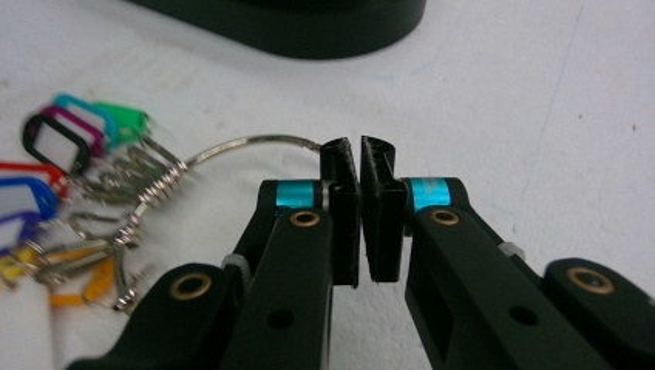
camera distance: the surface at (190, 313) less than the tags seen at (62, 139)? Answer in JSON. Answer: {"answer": true}
